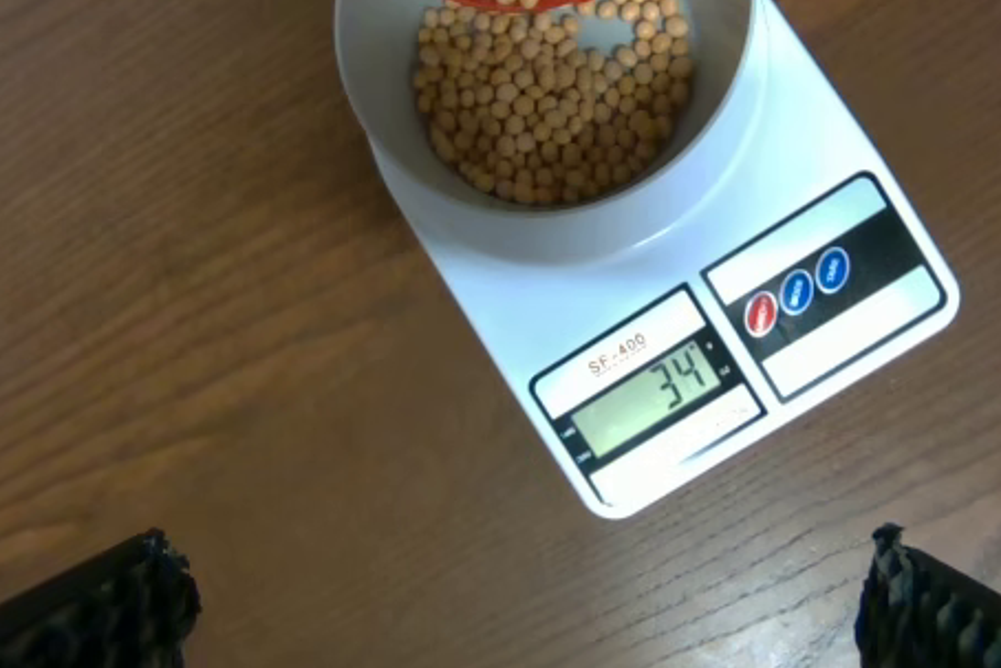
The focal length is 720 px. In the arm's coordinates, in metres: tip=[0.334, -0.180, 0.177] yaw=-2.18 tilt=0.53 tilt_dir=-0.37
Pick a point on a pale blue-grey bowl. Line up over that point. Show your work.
Pale blue-grey bowl: at (726, 73)
Where the gripper would land: (588, 456)
Offset right in the picture ≈ 0.041 m
Offset up in the picture ≈ 0.114 m
Picture right, in the arm's axes = (cos(yaw), sin(yaw)) = (cos(-2.18), sin(-2.18)) = (-0.572, -0.820)
Picture up, in the arm's axes = (-sin(yaw), cos(yaw)) = (0.820, -0.572)
Move = offset right * picture right + offset up * picture up = 0.041 * (-0.572, -0.820) + 0.114 * (0.820, -0.572) = (0.070, -0.099) m
Target = tip + move = (0.334, -0.180) + (0.070, -0.099) = (0.404, -0.279) m
Distance to move = sqrt(0.070^2 + (-0.099)^2) = 0.121 m
Already lined up (within 0.02 m)? 0.121 >= 0.02, so no
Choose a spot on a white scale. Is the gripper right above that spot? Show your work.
White scale: at (856, 322)
Where the gripper would land: (588, 456)
Offset right in the picture ≈ 0.093 m
Offset up in the picture ≈ 0.049 m
Picture right, in the arm's axes = (cos(yaw), sin(yaw)) = (cos(-2.18), sin(-2.18)) = (-0.572, -0.820)
Picture up, in the arm's axes = (-sin(yaw), cos(yaw)) = (0.820, -0.572)
Move = offset right * picture right + offset up * picture up = 0.093 * (-0.572, -0.820) + 0.049 * (0.820, -0.572) = (-0.013, -0.104) m
Target = tip + move = (0.334, -0.180) + (-0.013, -0.104) = (0.321, -0.284) m
Distance to move = sqrt((-0.013)^2 + (-0.104)^2) = 0.105 m
Lined up (within 0.02 m)? 0.105 >= 0.02, so no
